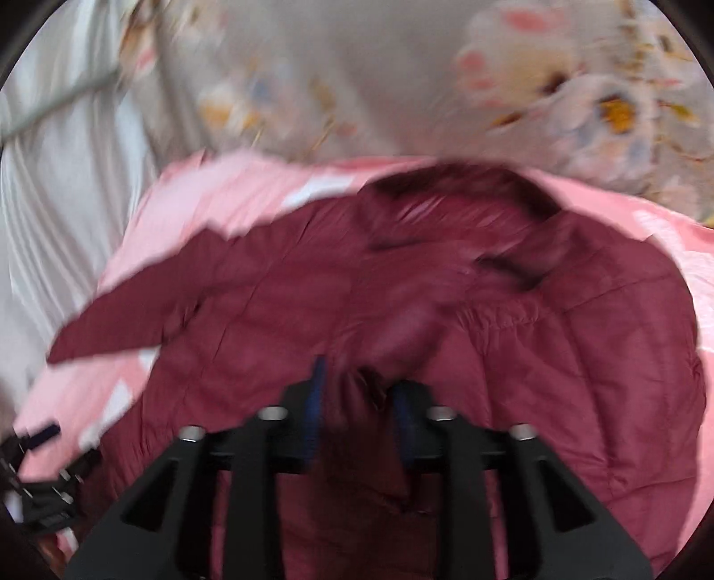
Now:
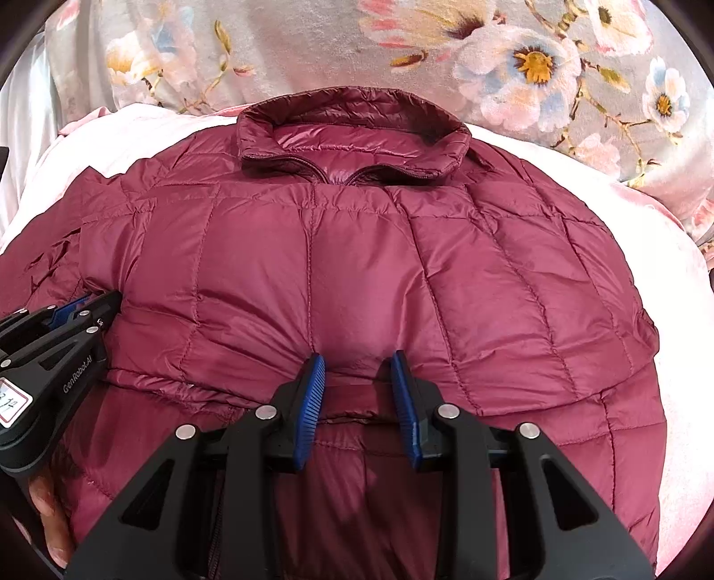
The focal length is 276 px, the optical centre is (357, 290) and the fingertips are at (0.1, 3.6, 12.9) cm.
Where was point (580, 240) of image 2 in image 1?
[652, 321]
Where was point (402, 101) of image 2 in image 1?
[509, 176]
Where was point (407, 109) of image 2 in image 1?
[514, 182]
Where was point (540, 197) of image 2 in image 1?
[625, 276]
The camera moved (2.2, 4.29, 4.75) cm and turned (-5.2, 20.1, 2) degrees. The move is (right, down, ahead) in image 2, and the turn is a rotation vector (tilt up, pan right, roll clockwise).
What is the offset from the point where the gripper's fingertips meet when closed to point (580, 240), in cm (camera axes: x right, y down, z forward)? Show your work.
Match in image 1: (652, 321)
Lens distortion: too large to triangulate
Estimated depth ≈ 15.0 cm
Right of the camera ≈ 16.3 cm
Down from the camera ≈ -3.7 cm
Offset = (right, down, depth) − fingertips = (16.3, -3.7, 15.0) − (0.1, 3.6, 12.9) = (16.2, -7.3, 2.1) cm
Between the fingers? no
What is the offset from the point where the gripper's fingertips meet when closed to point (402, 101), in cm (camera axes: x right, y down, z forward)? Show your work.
Match in image 1: (509, 176)
Lens distortion: too large to triangulate
Estimated depth ≈ 23.9 cm
Right of the camera ≈ 4.8 cm
Down from the camera ≈ -20.0 cm
Offset = (right, down, depth) − fingertips = (4.8, -20.0, 23.9) − (0.1, 3.6, 12.9) = (4.7, -23.6, 11.0) cm
Between the fingers? no
